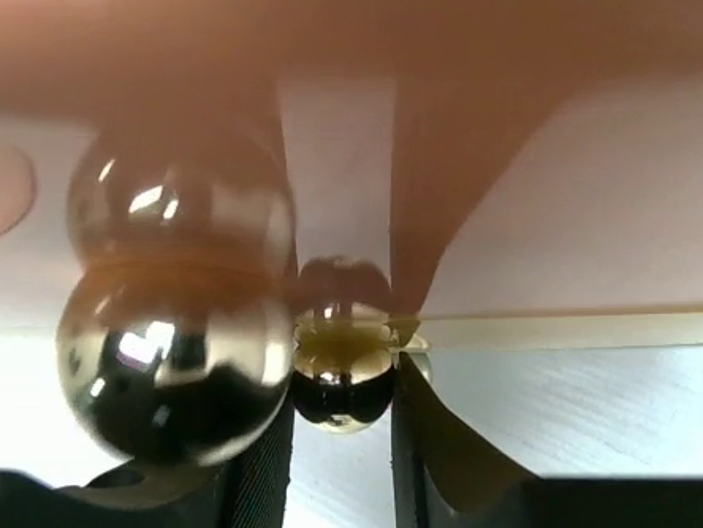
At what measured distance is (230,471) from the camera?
0.082m

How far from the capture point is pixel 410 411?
10.5cm

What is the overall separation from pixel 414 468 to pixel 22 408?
0.281 meters

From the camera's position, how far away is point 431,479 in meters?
0.074

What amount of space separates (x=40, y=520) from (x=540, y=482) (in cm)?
3.2

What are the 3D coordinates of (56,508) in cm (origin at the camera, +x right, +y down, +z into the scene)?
(-2.0, 1.6, 4.1)

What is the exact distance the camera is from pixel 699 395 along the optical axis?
0.234m

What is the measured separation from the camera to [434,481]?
0.243 ft

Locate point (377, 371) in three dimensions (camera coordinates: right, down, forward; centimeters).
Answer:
(0.6, 2.3, 13.0)

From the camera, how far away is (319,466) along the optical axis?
0.264 metres

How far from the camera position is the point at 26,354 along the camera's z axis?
307mm

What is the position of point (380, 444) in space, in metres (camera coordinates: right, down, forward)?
(0.012, 0.077, 0.259)

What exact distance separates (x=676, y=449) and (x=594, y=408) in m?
0.034

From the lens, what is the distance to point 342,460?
26.2 centimetres

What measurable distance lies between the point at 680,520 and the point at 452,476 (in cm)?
4.7

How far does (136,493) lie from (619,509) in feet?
0.166

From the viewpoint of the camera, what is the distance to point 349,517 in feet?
0.845
